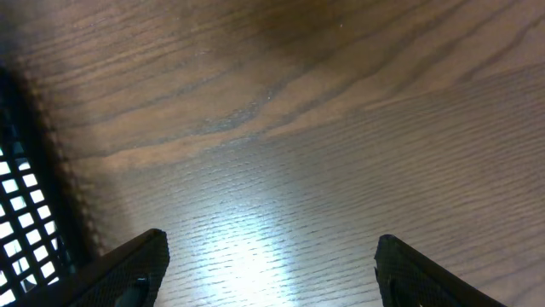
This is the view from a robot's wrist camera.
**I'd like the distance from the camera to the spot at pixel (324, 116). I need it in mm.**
about 200 millimetres

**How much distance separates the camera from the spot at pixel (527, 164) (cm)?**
about 19.8 centimetres

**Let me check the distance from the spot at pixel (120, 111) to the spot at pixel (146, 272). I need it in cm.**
about 16.1 centimetres

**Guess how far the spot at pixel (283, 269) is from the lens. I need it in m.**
about 0.220 metres

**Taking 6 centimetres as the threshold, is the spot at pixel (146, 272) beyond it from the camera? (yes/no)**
yes

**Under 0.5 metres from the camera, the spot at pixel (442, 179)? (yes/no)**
yes

